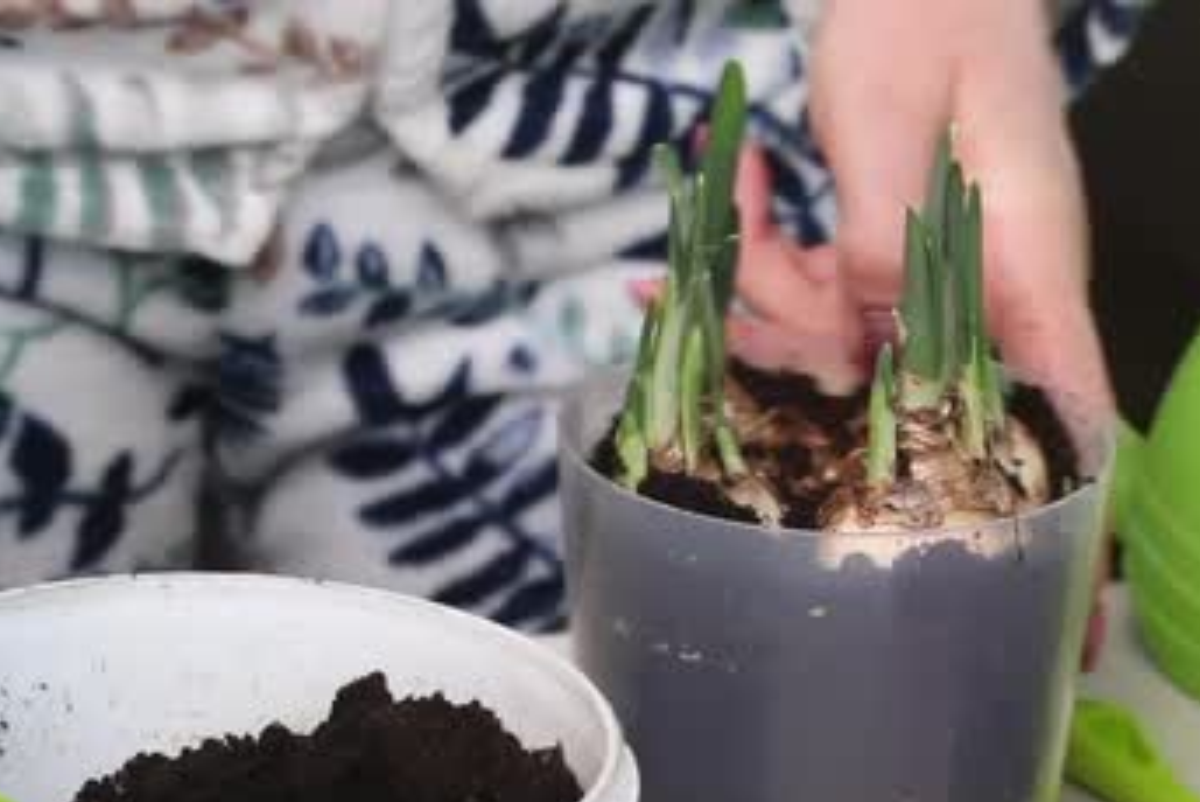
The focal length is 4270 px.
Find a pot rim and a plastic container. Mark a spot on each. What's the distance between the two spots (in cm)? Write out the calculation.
Pot rim: at (1072, 411), depth ≈ 111.9 cm
Plastic container: at (830, 793), depth ≈ 106.0 cm
Difference across the image ≈ 11.8 cm
Depth difference = 111.9 − 106.0 = 5.9 cm
Straight-line distance = √(difference across the image² + depth difference²) = √(11.8² + 5.9²) = 13.2 cm
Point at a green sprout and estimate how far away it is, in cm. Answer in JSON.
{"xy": [690, 313], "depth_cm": 107.3}
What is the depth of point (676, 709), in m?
1.06
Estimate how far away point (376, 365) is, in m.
1.39
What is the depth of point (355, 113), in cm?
131.8
